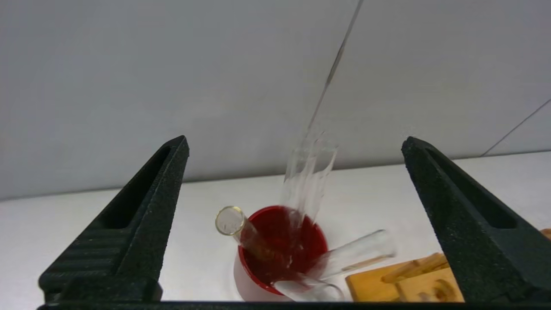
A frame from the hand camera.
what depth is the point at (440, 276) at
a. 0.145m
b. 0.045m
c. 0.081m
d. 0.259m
d
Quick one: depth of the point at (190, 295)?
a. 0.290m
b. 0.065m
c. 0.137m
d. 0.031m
a
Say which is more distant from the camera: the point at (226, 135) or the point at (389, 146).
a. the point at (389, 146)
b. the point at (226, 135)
a
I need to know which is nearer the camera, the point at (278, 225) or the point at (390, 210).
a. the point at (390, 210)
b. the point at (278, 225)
b
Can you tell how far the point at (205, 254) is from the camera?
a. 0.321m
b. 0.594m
a
